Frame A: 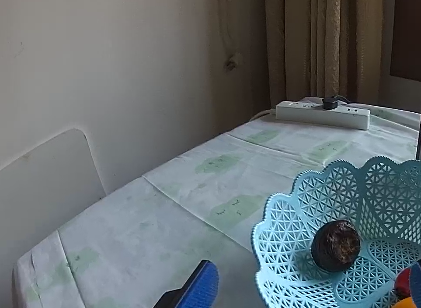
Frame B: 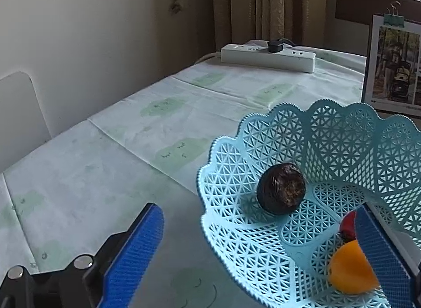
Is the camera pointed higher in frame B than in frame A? No
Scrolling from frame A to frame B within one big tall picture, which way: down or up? Down
